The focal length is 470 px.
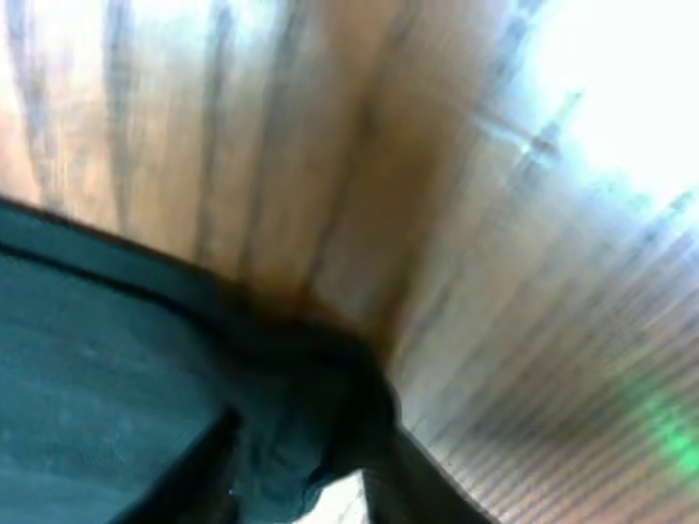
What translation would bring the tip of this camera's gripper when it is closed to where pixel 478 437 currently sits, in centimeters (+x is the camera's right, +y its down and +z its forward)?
(3.5, 0.0, 0.2)

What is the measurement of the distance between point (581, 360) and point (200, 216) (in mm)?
65

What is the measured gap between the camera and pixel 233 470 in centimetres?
7.7

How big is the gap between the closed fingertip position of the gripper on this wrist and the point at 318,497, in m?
0.028

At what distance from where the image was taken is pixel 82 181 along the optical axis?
0.064 meters

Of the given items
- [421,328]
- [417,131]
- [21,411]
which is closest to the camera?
[417,131]

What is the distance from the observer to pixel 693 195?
62mm

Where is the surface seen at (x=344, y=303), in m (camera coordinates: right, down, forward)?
(-0.001, 0.007, 0.076)

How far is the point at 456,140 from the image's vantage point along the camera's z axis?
5.8 cm

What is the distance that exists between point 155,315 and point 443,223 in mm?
49

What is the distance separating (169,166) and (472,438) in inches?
3.03

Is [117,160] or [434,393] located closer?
[117,160]

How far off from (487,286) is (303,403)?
0.041 m

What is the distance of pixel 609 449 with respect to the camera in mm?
96

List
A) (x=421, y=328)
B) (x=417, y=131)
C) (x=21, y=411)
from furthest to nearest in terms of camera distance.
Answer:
(x=21, y=411) → (x=421, y=328) → (x=417, y=131)

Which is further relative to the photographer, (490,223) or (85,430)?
(85,430)

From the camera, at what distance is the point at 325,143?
0.194ft

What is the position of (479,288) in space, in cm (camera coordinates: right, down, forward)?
(1.9, 0.4, 7.3)

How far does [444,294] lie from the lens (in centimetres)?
7.4

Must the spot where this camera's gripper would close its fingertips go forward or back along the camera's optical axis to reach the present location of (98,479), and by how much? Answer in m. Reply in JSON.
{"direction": "forward", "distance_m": 0.025}

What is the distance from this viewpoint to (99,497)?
126 mm

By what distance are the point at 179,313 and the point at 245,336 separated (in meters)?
0.012

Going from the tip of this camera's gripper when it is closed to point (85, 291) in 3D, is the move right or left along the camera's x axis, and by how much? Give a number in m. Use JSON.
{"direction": "left", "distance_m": 0.034}

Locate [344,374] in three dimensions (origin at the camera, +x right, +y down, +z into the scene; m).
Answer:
(-0.001, 0.020, 0.083)

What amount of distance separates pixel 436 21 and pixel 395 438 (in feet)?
0.198

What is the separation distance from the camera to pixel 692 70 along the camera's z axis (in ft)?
0.173

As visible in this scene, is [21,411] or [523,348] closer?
[523,348]
